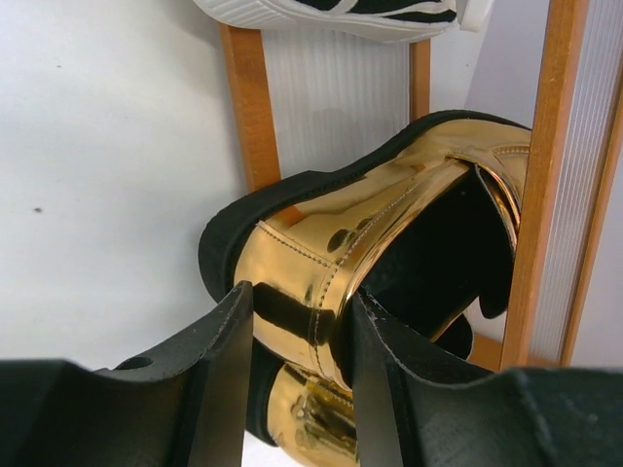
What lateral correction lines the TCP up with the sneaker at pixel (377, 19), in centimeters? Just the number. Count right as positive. 3.7
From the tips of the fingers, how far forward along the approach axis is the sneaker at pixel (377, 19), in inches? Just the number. 5.0
